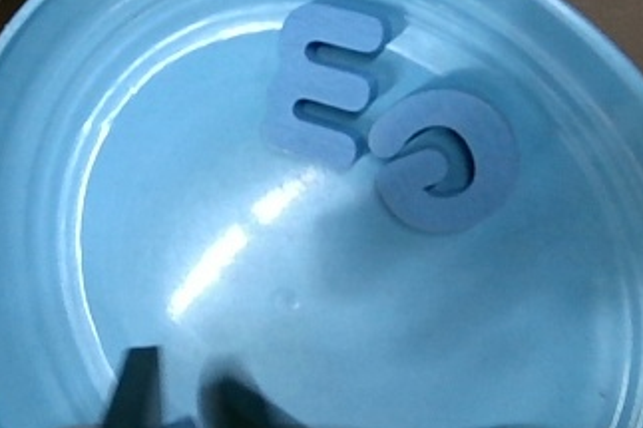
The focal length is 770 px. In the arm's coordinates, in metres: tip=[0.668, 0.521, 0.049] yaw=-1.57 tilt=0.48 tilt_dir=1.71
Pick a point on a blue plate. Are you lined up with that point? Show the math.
Blue plate: at (126, 210)
Spot straight below the gripper: (267, 316)
Gap right in the image ≈ -0.042 m
Gap up in the image ≈ 0.023 m
Image right, in the arm's axes = (cos(yaw), sin(yaw)) = (cos(-1.57), sin(-1.57)) = (0.001, -1.000)
Image up, in the arm's axes = (-sin(yaw), cos(yaw)) = (1.000, 0.001)
Move = gap right * image right + gap up * image up = -0.042 * (0.001, -1.000) + 0.023 * (1.000, 0.001) = (0.023, 0.042) m
Goal = tip + move = (0.668, 0.521) + (0.023, 0.042) = (0.691, 0.563) m
Length of the move = sqrt(0.023^2 + 0.042^2) = 0.048 m
Lined up (within 0.02 m)? 0.048 >= 0.02, so no
